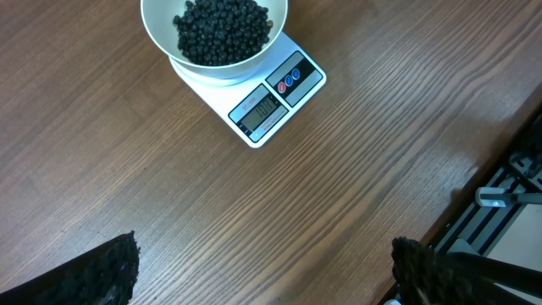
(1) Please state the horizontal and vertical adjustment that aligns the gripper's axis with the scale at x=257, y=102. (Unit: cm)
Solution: Shift 2.1 cm to the left and 3.0 cm down.
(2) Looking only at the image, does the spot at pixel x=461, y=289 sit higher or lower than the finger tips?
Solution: The spot at pixel x=461, y=289 is lower in the image.
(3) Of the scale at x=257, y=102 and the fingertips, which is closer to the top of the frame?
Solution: The scale at x=257, y=102 is nearer the top of the frame than the fingertips.
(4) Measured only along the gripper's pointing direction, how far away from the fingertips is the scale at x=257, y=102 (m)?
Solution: 0.298 m or so.
